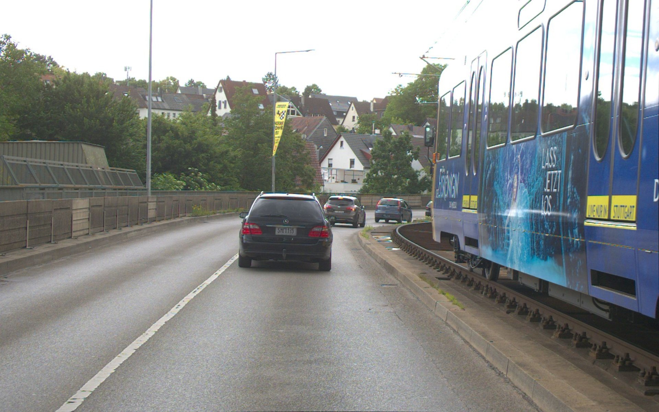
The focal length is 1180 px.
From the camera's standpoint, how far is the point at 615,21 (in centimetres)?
896

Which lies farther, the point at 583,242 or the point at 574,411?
the point at 583,242

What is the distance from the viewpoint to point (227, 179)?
78.3 m

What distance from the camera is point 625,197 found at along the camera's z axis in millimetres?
8275

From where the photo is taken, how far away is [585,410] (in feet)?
24.3

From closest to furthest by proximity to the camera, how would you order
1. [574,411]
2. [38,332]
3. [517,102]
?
[574,411], [38,332], [517,102]

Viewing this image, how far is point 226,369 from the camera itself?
9906mm

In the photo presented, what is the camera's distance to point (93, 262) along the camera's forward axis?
74.6 ft

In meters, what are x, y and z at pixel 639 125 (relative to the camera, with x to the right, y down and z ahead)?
(2.14, -0.52, 8.03)

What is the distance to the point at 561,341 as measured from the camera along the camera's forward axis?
11771mm

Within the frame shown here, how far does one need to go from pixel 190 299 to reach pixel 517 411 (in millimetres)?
8346

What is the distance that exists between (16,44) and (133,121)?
898cm

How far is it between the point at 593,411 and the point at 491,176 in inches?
295

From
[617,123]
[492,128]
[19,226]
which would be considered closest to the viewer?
[617,123]

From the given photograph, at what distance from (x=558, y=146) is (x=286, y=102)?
221ft

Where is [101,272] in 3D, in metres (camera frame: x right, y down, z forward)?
(-3.87, 1.20, 20.13)

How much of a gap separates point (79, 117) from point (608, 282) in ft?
214

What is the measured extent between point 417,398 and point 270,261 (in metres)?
13.0

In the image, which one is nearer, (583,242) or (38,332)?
(583,242)

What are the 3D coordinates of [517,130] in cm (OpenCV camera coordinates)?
(211, -79, 1310)

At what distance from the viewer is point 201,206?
51497 mm

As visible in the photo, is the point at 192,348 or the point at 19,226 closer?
the point at 192,348

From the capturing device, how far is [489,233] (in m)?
14.6
